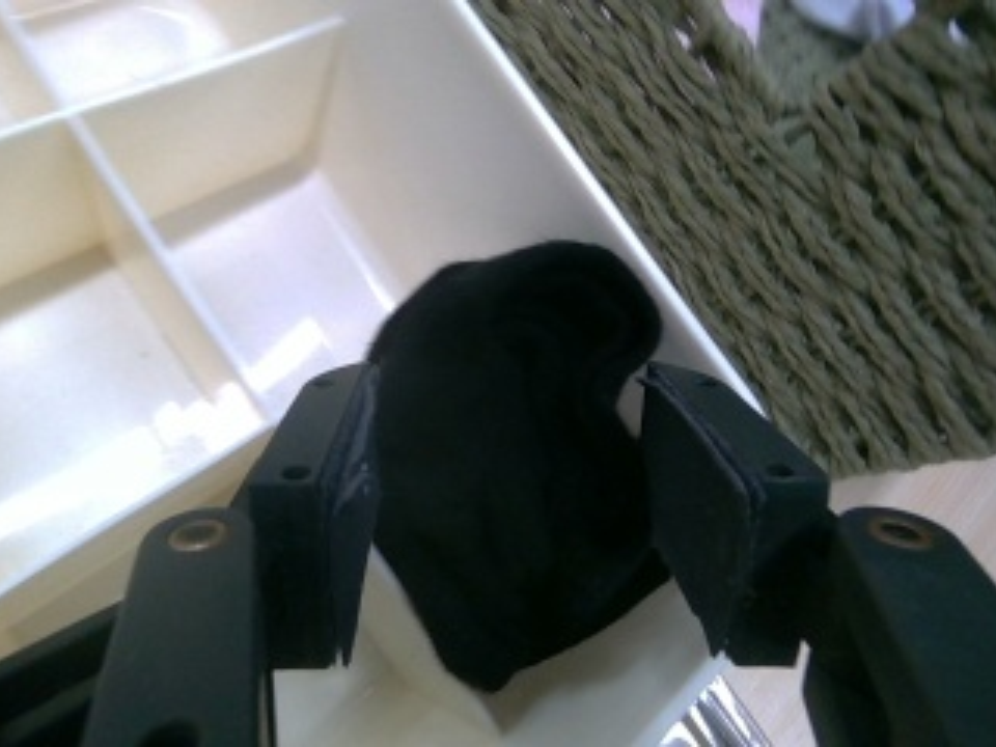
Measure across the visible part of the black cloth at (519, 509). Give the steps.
Actual span ~ 6.4 cm
Endpoints: (510, 257), (525, 665)
Span in the image = sqrt((525 - 510)**2 + (665 - 257)**2) = 408 px
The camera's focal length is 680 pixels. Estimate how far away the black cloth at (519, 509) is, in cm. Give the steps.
Distance = focal length * actual span / span in the image = 680 * 6.4 / 408 = 10.7 cm
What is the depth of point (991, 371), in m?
0.141
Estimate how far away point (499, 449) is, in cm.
10.9
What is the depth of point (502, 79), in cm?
11.3
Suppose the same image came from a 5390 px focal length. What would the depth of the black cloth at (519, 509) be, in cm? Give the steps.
Distance = focal length * actual span / span in the image = 5390 * 6.4 / 408 = 84.5 cm
